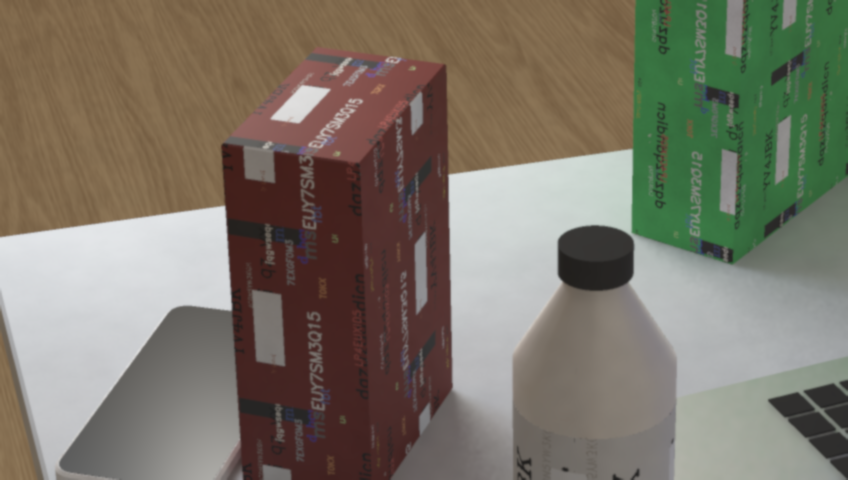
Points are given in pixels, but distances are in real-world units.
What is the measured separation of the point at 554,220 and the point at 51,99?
6.245ft

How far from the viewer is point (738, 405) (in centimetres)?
121.6

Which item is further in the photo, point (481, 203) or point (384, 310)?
point (481, 203)

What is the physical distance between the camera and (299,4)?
3474 millimetres

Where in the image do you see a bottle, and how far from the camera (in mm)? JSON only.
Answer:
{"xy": [594, 373], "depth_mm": 1018}

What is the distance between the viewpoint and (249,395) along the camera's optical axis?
1.17m

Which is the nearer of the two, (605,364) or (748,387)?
(605,364)

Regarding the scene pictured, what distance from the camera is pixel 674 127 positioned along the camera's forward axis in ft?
4.42

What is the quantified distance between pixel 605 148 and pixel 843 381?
185.3cm

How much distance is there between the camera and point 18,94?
324.3 cm

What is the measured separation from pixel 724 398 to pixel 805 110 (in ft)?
0.72

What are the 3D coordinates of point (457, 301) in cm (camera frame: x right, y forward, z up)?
(1.7, 133.2, -3.1)

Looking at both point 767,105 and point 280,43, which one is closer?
point 767,105

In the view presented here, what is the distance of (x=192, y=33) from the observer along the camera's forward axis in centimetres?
339.7

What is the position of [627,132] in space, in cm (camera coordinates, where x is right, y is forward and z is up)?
(24.1, 311.2, 12.8)

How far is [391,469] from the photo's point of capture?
3.896 feet

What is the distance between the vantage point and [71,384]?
1.27 metres

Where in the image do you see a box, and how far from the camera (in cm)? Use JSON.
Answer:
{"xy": [340, 266], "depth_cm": 111.7}

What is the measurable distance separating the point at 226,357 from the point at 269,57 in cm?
207.6
